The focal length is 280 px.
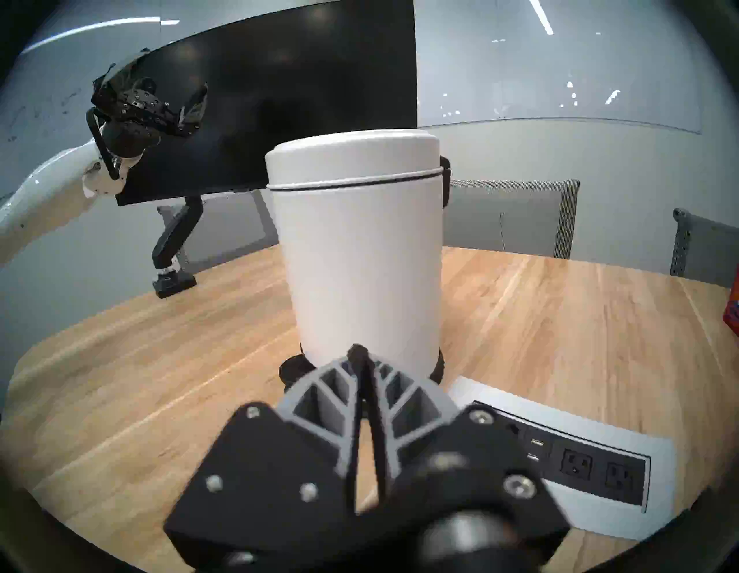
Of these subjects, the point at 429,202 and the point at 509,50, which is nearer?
the point at 429,202

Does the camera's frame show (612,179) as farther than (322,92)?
Yes

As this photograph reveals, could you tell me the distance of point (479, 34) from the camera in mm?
1778

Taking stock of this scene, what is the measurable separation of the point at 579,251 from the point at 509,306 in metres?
2.083

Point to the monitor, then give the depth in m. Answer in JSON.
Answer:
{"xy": [304, 80], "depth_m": 0.467}

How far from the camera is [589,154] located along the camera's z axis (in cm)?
170.9

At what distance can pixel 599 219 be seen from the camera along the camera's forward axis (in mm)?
1823

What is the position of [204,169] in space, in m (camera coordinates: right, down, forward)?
(-0.360, -0.250, 0.590)

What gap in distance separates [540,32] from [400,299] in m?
2.497

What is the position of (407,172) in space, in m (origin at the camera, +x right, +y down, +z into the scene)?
(0.032, -0.081, 0.208)

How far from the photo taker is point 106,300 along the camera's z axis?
1461 millimetres

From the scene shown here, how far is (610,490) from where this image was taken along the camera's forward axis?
0.173 m

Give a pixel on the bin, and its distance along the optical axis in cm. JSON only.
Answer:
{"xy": [360, 256], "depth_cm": 22.3}

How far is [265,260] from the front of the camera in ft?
2.738

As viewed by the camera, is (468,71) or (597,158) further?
(468,71)

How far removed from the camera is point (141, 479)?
221mm

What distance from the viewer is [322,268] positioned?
23.4cm

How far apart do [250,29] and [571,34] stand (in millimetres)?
2264

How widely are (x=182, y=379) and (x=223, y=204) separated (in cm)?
95.3
